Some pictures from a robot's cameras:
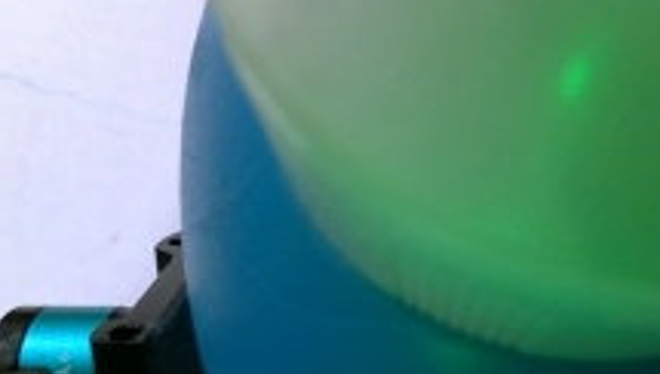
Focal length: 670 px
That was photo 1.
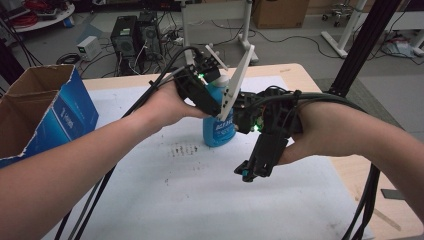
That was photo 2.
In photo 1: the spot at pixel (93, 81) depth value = 25.3 cm
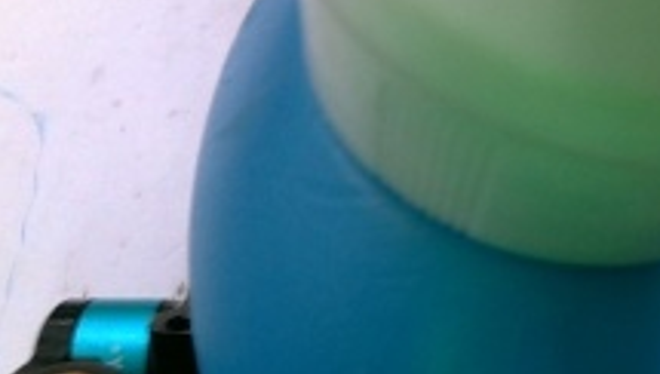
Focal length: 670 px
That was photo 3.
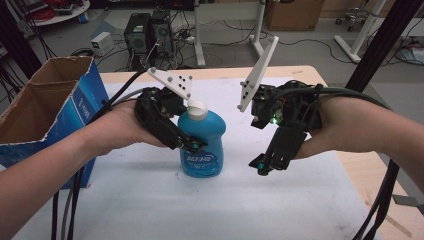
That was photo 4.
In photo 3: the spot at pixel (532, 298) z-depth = 6.1 cm
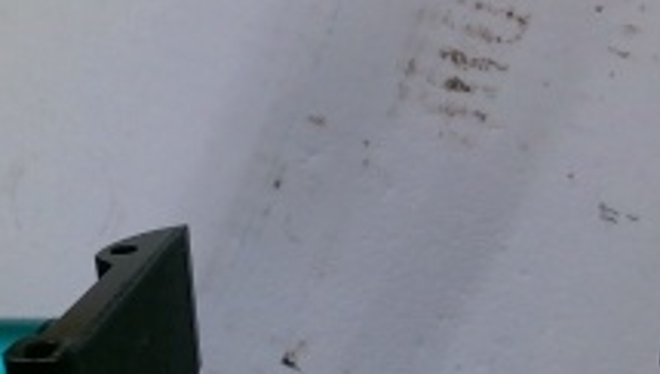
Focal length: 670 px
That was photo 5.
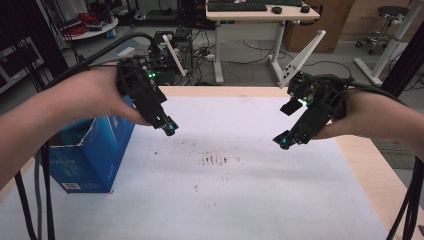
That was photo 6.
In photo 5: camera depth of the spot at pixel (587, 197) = 26.2 cm
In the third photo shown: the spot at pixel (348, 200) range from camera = 6.5 cm
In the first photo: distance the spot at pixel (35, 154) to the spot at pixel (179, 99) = 5.4 cm
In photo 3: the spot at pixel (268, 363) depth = 6.7 cm
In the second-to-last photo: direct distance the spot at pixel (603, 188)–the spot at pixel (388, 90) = 9.7 cm
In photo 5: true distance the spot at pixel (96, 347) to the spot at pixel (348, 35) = 23.4 cm
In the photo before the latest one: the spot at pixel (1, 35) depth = 32.7 cm
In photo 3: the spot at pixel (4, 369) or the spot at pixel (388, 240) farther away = The spot at pixel (4, 369)
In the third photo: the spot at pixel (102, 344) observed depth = 8.6 cm
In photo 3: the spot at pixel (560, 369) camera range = 6.0 cm
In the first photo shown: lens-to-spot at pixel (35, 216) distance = 23.1 cm
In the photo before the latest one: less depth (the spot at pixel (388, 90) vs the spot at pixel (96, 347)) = The spot at pixel (96, 347)
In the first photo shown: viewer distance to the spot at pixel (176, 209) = 22.7 cm
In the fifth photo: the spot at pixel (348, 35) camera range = 29.2 cm
